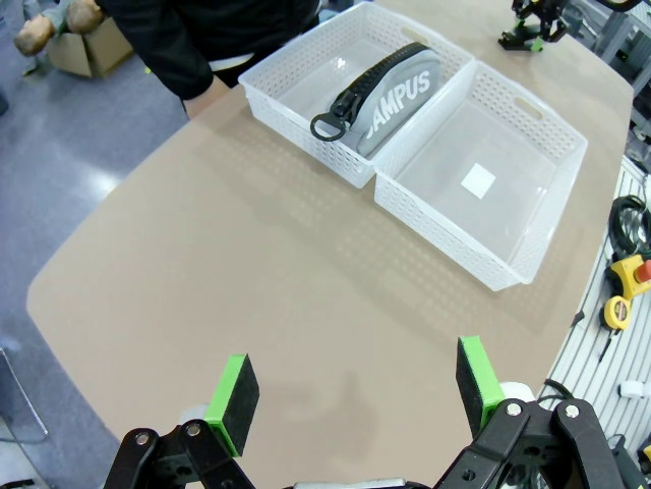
Depth to the point at [72, 98], please. About 167.3 centimeters
Which of these is closer to the viewer: the point at [616, 258] or the point at [19, 350]? The point at [616, 258]
does the point at [437, 286] sit further than 32 centimeters away from the lens Yes
